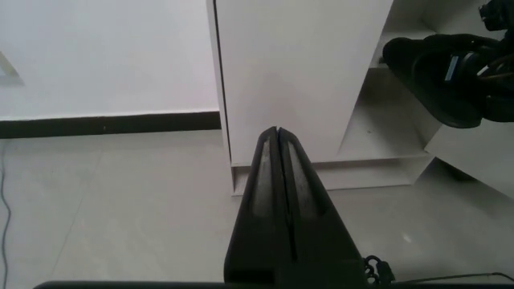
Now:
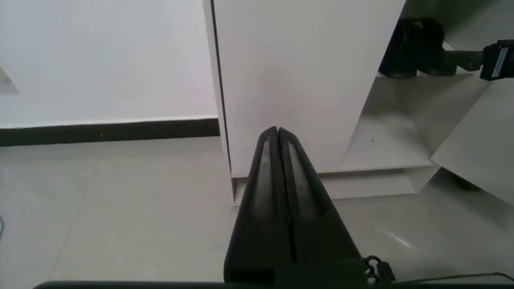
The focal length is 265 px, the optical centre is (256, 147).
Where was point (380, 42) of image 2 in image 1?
[373, 33]
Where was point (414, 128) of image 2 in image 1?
[408, 120]
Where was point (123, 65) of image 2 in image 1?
[125, 58]
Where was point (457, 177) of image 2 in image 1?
[451, 169]
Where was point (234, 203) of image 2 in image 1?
[234, 193]
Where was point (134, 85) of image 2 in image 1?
[136, 78]
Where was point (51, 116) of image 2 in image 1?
[55, 109]
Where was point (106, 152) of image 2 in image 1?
[108, 145]
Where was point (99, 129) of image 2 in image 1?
[101, 122]
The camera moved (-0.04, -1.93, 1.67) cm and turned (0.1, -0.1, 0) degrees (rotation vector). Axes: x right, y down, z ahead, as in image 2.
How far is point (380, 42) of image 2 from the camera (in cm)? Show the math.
Same point in image 1: (373, 33)
Lens distortion: small
With the camera's turn undone = (373, 33) rotated by (-0.1, 0.1, 0) degrees = (373, 33)
Shift in y = 33 - 42 = -9 px, too small to triangulate
Depth by eye ≈ 34.1 cm
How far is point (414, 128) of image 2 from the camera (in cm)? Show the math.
Same point in image 1: (408, 120)
Lens distortion: small
With the camera's turn undone = (408, 120) rotated by (-0.1, 0.1, 0) degrees = (409, 120)
Shift in y = 120 - 128 = -8 px, too small to triangulate
Depth by eye ≈ 61.7 cm
